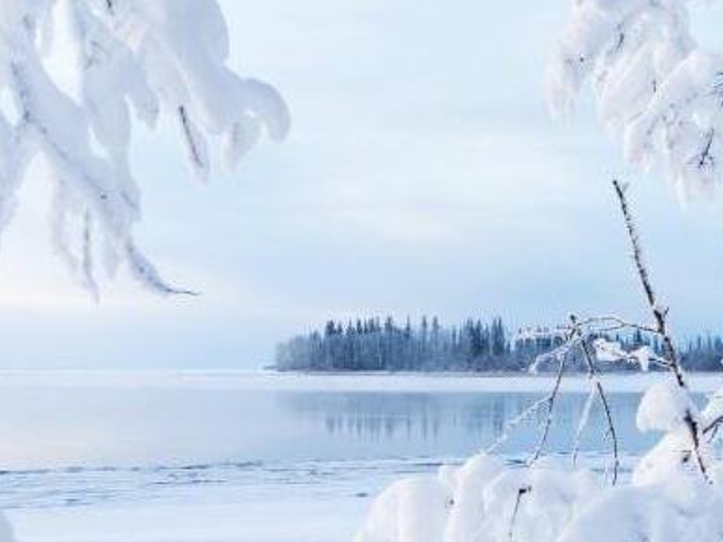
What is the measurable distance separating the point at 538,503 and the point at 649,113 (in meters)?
2.20

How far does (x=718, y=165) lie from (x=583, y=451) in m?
26.5

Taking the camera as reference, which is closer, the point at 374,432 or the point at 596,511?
the point at 596,511

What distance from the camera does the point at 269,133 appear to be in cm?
193

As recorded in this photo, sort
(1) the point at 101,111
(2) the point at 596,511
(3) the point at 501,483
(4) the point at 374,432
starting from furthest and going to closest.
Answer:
(4) the point at 374,432, (3) the point at 501,483, (2) the point at 596,511, (1) the point at 101,111

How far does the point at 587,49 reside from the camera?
4.17 meters

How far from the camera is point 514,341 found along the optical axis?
6004 mm

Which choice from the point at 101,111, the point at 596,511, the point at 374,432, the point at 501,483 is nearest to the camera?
the point at 101,111

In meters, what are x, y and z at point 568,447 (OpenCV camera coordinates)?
(7.16, 6.11, 34.43)

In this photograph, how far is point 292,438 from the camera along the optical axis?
38.3m

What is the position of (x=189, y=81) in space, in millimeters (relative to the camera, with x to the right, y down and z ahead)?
(-312, -344, 1839)

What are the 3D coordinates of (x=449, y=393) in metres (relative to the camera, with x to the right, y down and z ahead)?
(6.96, 9.73, 79.18)

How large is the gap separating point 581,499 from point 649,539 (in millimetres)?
1080

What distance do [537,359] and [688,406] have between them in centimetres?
94

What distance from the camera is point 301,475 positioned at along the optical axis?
24.2 metres

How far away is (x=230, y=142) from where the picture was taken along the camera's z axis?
1936mm

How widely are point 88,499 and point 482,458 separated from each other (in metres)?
16.2

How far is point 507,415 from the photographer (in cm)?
5121

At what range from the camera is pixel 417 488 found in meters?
5.48

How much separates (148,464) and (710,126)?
24.4 meters

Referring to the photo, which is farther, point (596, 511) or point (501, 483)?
point (501, 483)

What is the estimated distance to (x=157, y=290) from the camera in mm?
1797

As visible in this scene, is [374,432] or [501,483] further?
[374,432]
